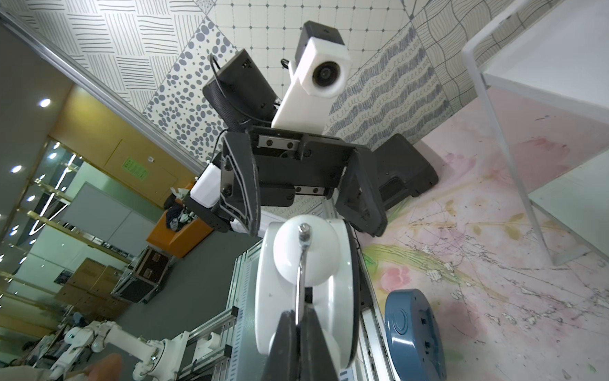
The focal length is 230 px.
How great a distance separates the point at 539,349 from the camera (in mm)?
316

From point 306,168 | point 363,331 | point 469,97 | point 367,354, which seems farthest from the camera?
point 469,97

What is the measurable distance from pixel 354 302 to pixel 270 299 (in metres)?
0.042

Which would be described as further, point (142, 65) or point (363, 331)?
point (142, 65)

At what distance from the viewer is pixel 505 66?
0.587 feet

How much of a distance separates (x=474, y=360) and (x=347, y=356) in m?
0.372

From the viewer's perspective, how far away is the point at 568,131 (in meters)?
0.437

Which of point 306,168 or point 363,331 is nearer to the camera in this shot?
point 306,168

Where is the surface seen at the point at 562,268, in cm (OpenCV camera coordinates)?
(36.6, 10.3, 34.5)

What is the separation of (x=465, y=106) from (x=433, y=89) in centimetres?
9.2

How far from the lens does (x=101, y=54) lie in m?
0.557

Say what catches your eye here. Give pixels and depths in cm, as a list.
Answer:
- thin metal handle (302, 268): 10.6 cm

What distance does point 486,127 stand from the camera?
55.6cm

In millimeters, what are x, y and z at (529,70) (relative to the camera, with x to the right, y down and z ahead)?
(152, -75, 163)

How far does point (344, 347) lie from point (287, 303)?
0.032 m

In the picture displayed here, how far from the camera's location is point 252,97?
25.5 centimetres

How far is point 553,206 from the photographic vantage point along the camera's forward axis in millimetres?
254

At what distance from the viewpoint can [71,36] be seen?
1.747 ft
